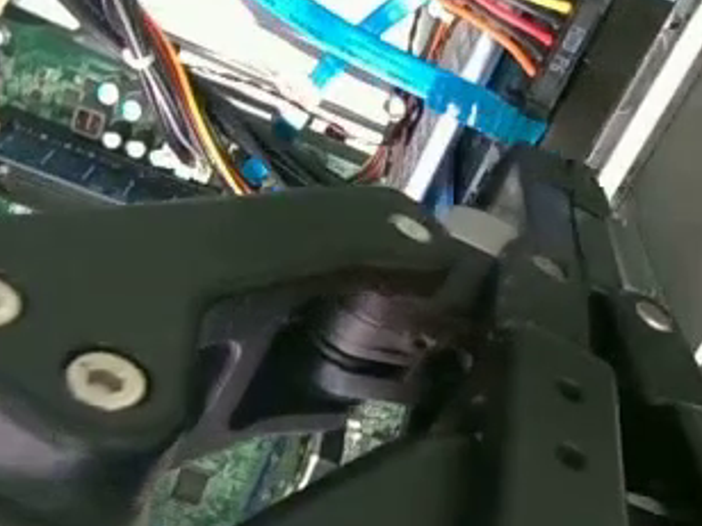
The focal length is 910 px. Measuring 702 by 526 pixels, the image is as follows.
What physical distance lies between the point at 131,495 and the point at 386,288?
45mm

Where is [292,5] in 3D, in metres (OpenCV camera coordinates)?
(-0.012, -0.055, 0.196)

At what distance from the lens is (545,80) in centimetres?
18.8

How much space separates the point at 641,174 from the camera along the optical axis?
0.357 meters

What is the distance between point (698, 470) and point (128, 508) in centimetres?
5.5

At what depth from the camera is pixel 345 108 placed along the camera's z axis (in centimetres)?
35.7

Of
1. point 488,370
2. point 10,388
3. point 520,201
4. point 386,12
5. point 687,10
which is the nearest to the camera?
point 10,388

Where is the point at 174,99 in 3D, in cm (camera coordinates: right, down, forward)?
(-5.4, -5.1, 29.4)

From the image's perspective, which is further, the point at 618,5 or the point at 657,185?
the point at 657,185

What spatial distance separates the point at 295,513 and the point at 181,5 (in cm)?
30.7

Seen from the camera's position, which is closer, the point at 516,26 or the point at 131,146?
the point at 516,26

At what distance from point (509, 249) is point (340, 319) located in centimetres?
3.1

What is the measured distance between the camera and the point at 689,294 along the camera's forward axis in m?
0.267

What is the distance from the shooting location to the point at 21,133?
354mm

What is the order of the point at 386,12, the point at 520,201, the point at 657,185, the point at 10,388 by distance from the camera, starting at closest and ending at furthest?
the point at 10,388 → the point at 520,201 → the point at 386,12 → the point at 657,185

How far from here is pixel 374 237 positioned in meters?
0.108

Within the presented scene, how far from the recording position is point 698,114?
319 mm

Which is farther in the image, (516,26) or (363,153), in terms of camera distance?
(363,153)

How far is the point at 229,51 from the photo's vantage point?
0.358m

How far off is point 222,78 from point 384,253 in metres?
0.269

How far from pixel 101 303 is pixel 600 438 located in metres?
0.046

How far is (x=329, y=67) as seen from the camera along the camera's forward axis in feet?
0.939

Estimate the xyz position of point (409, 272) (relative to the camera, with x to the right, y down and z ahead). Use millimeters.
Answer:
(7, 1, 110)
